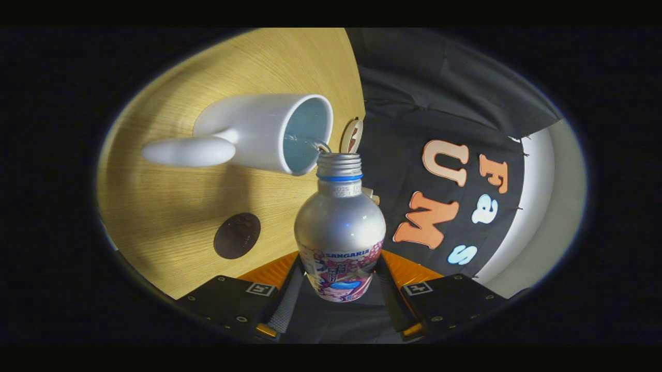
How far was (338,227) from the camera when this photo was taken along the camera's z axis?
0.316 ft

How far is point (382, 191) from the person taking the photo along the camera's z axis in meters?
0.851

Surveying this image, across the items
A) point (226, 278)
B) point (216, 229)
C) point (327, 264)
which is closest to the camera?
point (226, 278)

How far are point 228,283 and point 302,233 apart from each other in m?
0.065

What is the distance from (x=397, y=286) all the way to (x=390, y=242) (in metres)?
0.854

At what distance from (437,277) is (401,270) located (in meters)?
0.028

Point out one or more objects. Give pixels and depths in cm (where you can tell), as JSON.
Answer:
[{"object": "bottle", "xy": [340, 232], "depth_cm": 9.6}, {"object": "thin clear stream", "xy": [315, 144]}, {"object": "small wooden tag", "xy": [351, 136]}, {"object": "white cup", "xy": [269, 132]}, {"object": "dark round coaster", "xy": [237, 235]}, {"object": "wooden table", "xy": [155, 206]}]

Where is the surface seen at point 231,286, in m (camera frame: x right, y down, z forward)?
(-0.059, 0.064, 0.063)

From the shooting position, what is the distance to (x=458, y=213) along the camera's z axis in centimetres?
75.0

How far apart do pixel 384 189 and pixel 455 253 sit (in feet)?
2.200

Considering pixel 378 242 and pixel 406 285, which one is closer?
pixel 406 285

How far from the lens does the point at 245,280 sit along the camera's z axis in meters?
0.082

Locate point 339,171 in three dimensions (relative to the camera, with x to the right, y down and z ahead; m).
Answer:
(0.002, -0.012, 0.098)

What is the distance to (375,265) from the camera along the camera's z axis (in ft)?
0.409

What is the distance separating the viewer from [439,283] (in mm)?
67

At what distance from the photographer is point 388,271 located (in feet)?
0.335

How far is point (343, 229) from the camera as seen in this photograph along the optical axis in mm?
96

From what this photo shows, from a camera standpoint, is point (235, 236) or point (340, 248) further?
point (235, 236)
